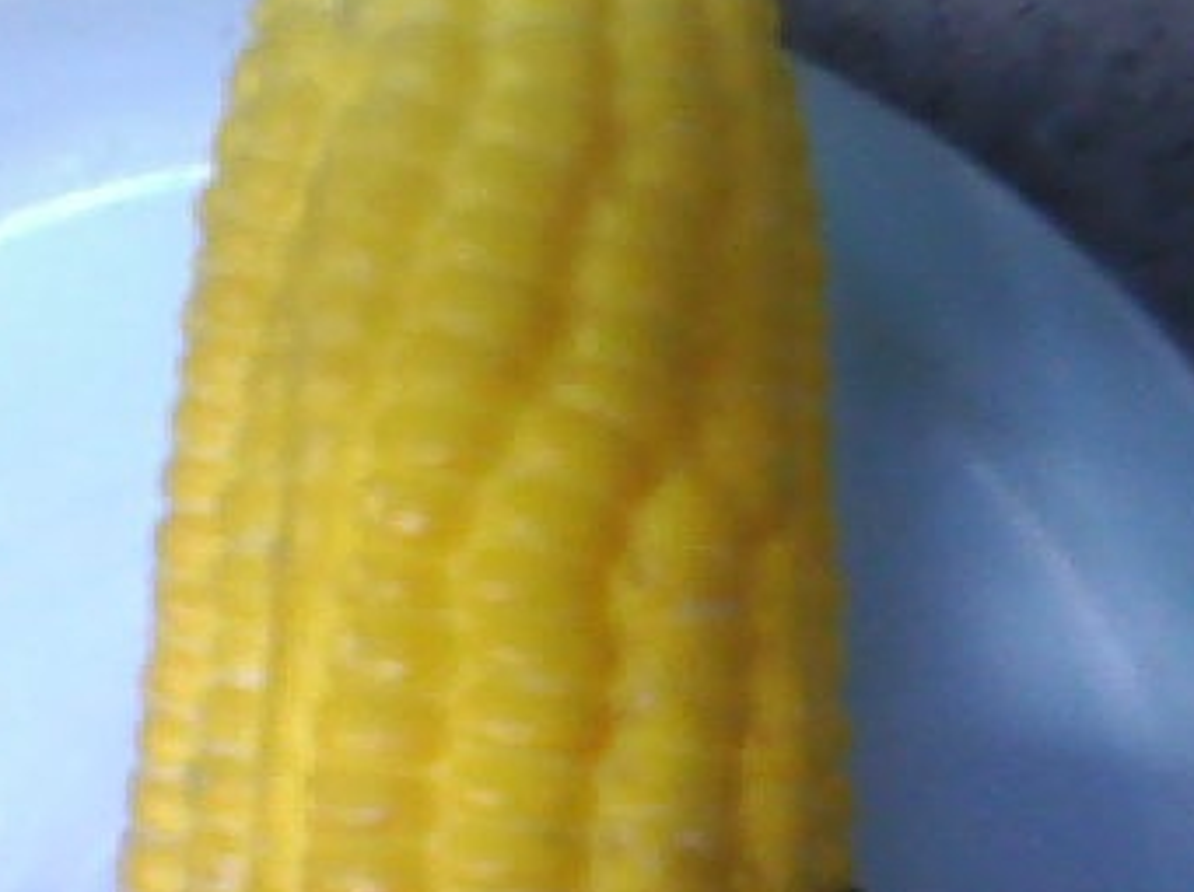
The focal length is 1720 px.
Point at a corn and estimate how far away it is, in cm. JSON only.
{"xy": [484, 862], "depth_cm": 9.1}
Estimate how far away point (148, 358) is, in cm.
16.1
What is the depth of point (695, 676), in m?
0.097
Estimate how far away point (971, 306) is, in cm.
14.1
